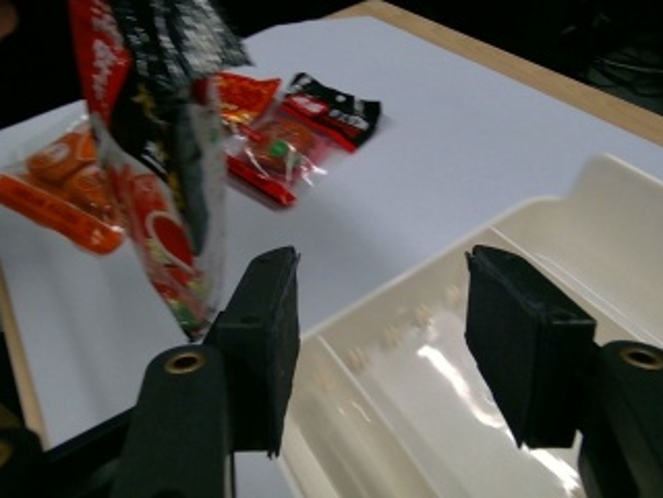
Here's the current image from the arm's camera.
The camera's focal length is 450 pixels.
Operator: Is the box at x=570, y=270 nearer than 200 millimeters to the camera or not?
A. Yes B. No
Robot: B.
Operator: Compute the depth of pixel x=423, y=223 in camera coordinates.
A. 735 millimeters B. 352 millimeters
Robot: B.
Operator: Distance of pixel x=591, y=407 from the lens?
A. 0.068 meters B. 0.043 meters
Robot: A.
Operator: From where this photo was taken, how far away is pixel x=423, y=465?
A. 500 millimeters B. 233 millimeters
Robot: B.
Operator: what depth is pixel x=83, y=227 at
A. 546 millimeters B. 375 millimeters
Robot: B.
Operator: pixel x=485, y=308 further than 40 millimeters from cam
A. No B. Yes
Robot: B.
